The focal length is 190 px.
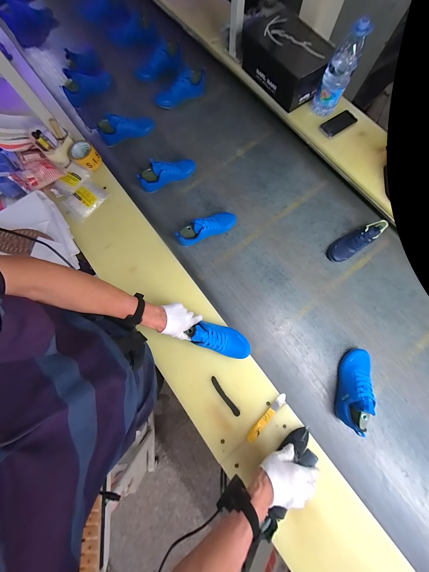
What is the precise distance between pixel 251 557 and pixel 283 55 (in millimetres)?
2695

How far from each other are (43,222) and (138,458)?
1.13 metres

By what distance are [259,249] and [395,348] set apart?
2.007 ft

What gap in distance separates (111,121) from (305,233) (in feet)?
3.01

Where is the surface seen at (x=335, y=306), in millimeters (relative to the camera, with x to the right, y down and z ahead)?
(460, 77, 714)

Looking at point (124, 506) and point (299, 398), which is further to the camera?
point (124, 506)

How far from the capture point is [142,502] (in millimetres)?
1181

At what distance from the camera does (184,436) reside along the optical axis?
1218 mm

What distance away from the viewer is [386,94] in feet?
5.48

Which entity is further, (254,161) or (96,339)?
(254,161)

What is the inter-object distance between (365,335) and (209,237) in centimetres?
69.7

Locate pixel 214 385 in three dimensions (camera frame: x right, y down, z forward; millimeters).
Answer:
(0, 324, 607)

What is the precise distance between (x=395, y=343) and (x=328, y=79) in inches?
43.22

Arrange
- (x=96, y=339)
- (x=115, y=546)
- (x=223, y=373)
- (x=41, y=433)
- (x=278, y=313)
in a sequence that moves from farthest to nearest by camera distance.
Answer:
1. (x=115, y=546)
2. (x=278, y=313)
3. (x=223, y=373)
4. (x=96, y=339)
5. (x=41, y=433)

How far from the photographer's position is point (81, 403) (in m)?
0.23

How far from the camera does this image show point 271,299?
0.72m

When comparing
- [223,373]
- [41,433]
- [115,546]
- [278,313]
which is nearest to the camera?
[41,433]

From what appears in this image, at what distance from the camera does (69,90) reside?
2.745 ft

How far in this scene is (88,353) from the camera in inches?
11.61

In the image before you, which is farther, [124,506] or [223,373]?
[124,506]

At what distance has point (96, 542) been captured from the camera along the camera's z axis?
2.027ft

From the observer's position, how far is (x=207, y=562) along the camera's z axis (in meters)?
0.29

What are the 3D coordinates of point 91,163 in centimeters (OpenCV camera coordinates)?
(-48.0, -47.9, 73.0)
